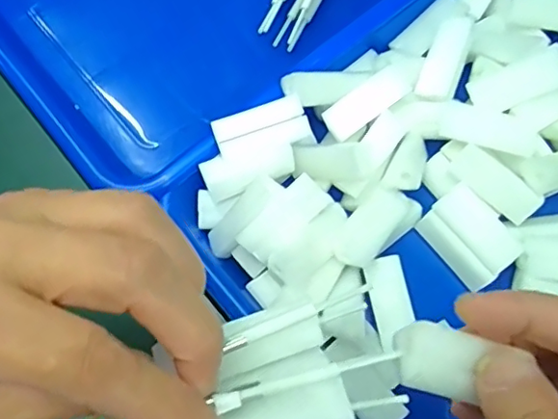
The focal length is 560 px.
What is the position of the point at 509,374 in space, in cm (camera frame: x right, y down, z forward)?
(7.0, 5.0, 17.3)

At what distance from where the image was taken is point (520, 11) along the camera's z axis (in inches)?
12.68

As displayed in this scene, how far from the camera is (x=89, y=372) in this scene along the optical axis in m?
0.137

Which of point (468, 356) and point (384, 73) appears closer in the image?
point (468, 356)

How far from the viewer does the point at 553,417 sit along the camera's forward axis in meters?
0.164

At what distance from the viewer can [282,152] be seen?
0.277 metres

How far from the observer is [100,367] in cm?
13.9

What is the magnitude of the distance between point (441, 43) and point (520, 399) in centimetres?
20.1

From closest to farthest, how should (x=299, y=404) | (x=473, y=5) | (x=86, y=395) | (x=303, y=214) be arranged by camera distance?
(x=86, y=395), (x=299, y=404), (x=303, y=214), (x=473, y=5)

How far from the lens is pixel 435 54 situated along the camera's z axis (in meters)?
0.307

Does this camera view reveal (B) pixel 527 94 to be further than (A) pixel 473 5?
No

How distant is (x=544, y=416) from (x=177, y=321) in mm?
109

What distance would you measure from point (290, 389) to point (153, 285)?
0.184 feet

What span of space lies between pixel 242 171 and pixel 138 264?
0.452ft

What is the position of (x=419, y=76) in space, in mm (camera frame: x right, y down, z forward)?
(77, -73, 306)

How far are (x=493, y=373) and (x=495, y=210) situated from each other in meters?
0.132

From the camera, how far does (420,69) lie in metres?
0.308

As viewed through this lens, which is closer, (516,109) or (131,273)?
(131,273)

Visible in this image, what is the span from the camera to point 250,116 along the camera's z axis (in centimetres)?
27.3

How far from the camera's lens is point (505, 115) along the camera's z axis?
0.288 m

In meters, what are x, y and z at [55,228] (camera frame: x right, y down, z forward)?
(-0.062, 0.005, 0.154)

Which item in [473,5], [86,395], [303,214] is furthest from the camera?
[473,5]

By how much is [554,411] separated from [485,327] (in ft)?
0.098
